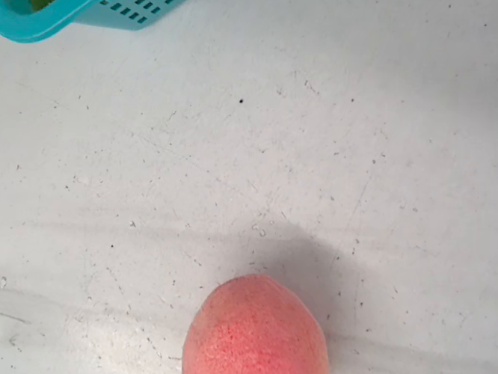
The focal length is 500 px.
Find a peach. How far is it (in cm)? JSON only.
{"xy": [254, 354], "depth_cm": 22.3}
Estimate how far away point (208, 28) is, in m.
0.325
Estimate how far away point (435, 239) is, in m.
0.260
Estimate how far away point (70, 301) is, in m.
0.337
